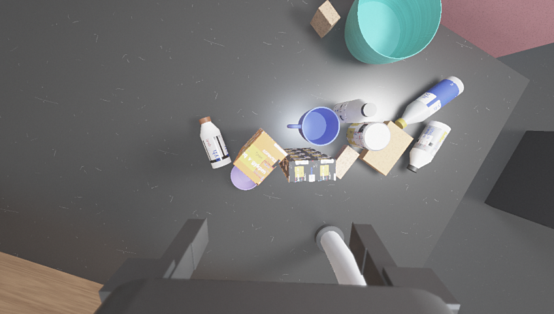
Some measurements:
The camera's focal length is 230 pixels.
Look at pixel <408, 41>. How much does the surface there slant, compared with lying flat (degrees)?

~78 degrees

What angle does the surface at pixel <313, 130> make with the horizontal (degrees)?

~0 degrees

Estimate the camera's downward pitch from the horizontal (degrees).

~80 degrees

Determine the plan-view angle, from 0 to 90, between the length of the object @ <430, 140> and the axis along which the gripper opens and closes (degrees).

~62 degrees

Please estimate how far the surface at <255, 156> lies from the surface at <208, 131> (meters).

~0.231 meters

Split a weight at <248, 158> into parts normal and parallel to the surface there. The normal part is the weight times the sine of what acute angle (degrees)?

~90 degrees

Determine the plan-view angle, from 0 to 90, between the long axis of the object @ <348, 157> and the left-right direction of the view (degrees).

~53 degrees

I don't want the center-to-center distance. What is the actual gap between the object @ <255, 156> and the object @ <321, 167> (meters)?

~0.018 meters

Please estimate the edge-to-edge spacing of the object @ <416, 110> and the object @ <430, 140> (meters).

~0.019 meters

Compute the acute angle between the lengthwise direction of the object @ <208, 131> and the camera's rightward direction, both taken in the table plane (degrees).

~71 degrees

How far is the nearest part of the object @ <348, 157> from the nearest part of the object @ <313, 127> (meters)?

~0.066 meters

